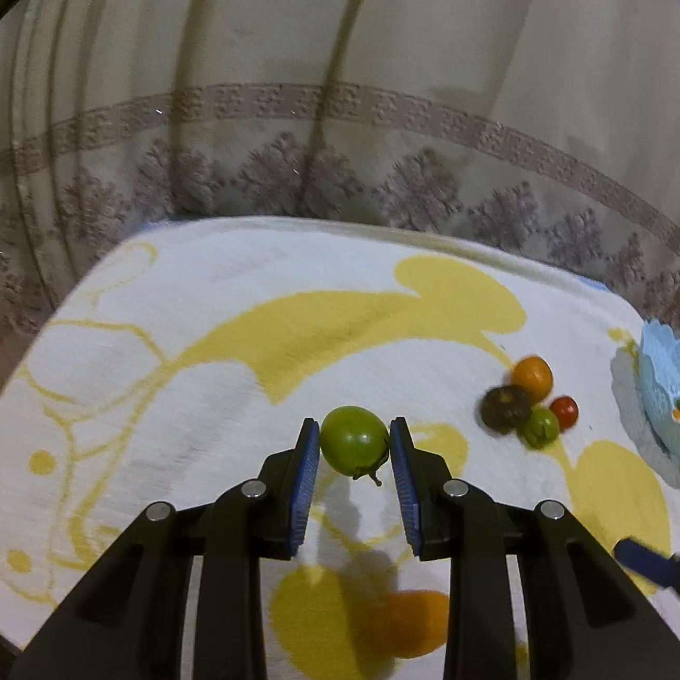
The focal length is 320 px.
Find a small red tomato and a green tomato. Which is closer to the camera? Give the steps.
Small red tomato: pixel (565, 407), depth ~ 21.0 cm
Green tomato: pixel (353, 435), depth ~ 11.8 cm
Comparison: 11.8 < 21.0
Answer: green tomato
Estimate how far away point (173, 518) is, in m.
0.064
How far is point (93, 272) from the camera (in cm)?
25.8
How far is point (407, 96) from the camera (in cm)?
30.6
